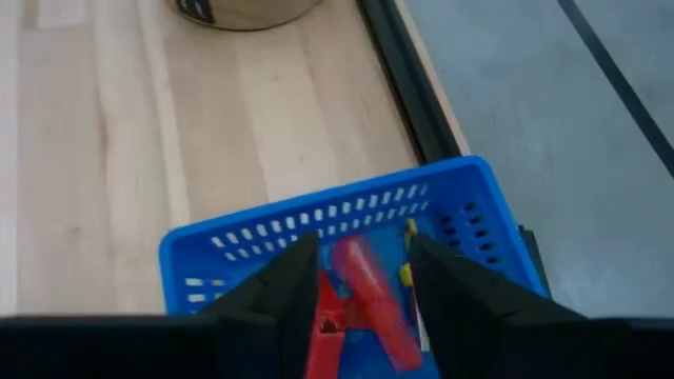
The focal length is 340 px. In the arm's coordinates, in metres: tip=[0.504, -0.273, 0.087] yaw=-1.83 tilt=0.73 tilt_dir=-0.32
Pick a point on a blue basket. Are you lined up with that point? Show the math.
Blue basket: at (317, 222)
Going straight down, the gripper lands at: (346, 277)
Error right in the image ≈ -0.016 m
Error up in the image ≈ 0.025 m
Image right, in the arm's axes = (cos(yaw), sin(yaw)) = (cos(-1.83), sin(-1.83)) = (-0.256, -0.967)
Image up, in the arm's axes = (-sin(yaw), cos(yaw)) = (0.967, -0.256)
Move = error right × image right + error up × image up = -0.016 × (-0.256, -0.967) + 0.025 × (0.967, -0.256) = (0.028, 0.009) m
New position = tip + move = (0.504, -0.273) + (0.028, 0.009) = (0.532, -0.264) m
Distance to move = √(0.028² + 0.009²) = 0.029 m
Lined up (within 0.02 m)? 0.029 ≥ 0.02, so no
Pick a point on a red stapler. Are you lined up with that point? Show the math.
Red stapler: at (369, 300)
Going straight down, the gripper lands at: (346, 277)
Error right in the image ≈ 0.012 m
Error up in the image ≈ -0.011 m
Image right, in the arm's axes = (cos(yaw), sin(yaw)) = (cos(-1.83), sin(-1.83)) = (-0.256, -0.967)
Image up, in the arm's axes = (-sin(yaw), cos(yaw)) = (0.967, -0.256)
Move = error right × image right + error up × image up = 0.012 × (-0.256, -0.967) + (-0.011) × (0.967, -0.256) = (-0.014, -0.009) m
New position = tip + move = (0.504, -0.273) + (-0.014, -0.009) = (0.490, -0.282) m
Distance to move = √((-0.014)² + (-0.009)²) = 0.017 m
Lined up (within 0.02 m)? 0.017 < 0.02, so yes
